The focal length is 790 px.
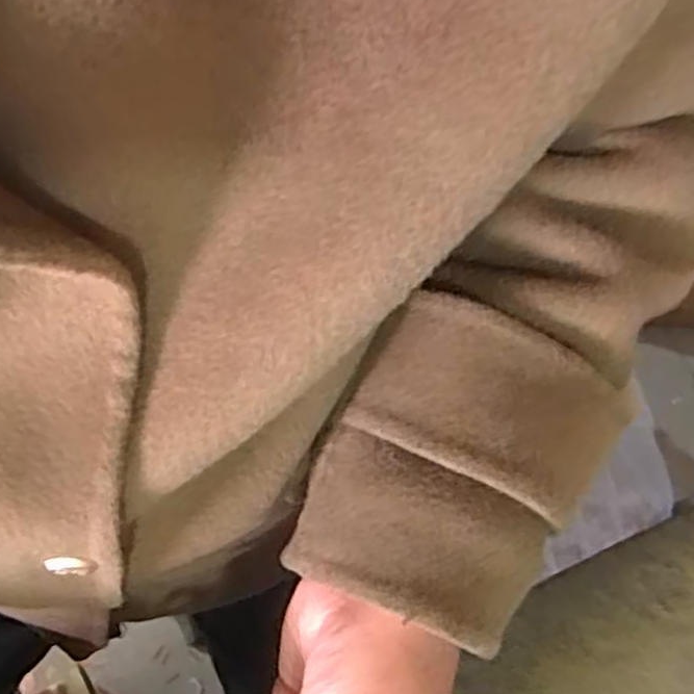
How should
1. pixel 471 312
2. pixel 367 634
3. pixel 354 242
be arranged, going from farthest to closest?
pixel 471 312 > pixel 367 634 > pixel 354 242

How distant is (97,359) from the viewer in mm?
212

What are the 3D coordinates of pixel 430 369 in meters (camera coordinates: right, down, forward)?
(0.026, 0.009, 0.265)

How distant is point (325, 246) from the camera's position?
19.0 cm

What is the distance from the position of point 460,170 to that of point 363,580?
0.126m

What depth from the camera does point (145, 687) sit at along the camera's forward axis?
0.925m

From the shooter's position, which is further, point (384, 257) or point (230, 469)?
point (230, 469)

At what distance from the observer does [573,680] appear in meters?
0.329

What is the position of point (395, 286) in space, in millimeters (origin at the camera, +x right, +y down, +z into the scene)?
(11, -13, 193)

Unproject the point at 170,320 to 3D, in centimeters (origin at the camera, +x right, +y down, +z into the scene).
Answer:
(-4.9, -0.6, 21.5)

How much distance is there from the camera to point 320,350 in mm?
199

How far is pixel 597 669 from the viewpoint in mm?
331

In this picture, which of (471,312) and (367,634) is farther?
(471,312)

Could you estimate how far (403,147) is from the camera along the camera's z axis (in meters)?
0.179

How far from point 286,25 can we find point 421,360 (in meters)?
0.120

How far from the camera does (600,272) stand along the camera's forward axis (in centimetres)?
27.2

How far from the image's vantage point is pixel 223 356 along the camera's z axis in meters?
0.204

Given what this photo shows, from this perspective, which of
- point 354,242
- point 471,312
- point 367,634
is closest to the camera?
point 354,242

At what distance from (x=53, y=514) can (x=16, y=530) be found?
13mm

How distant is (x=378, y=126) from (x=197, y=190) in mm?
47

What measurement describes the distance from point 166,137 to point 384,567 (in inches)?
5.45

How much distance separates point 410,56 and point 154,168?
6.0 centimetres
